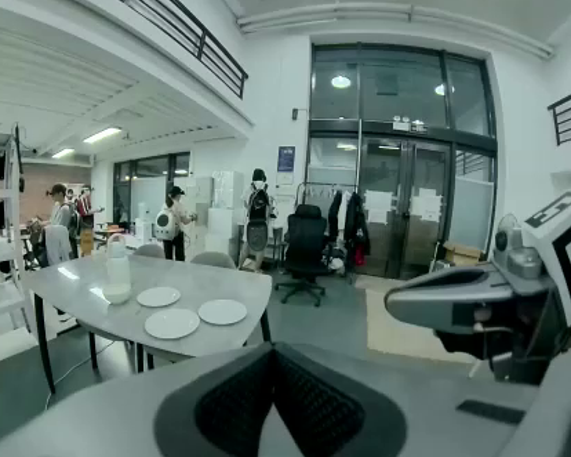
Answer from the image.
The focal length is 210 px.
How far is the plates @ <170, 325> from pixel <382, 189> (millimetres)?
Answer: ~3573 millimetres
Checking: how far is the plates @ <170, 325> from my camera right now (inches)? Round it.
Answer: ~19 inches
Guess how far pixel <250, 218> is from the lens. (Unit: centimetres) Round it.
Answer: ~287 centimetres
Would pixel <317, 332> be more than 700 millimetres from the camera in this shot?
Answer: Yes
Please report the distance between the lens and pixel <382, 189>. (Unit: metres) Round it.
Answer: ~3.34 metres
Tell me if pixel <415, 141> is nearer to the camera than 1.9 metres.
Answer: No
